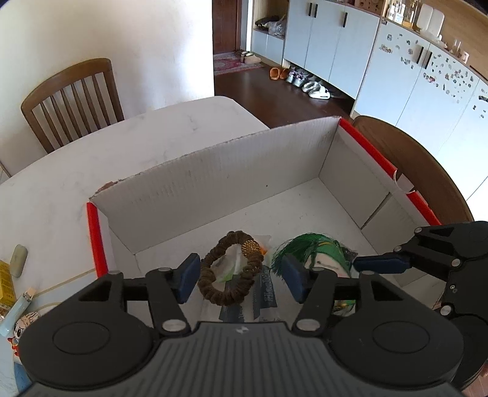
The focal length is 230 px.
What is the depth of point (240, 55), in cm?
242.3
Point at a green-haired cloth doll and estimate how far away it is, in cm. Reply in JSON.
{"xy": [339, 259], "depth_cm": 18.0}
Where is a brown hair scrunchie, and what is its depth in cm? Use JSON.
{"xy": [222, 298], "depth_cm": 16.5}
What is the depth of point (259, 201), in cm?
29.5
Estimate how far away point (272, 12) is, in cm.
208.7
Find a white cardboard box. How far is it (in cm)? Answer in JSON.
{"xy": [285, 182], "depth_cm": 29.3}
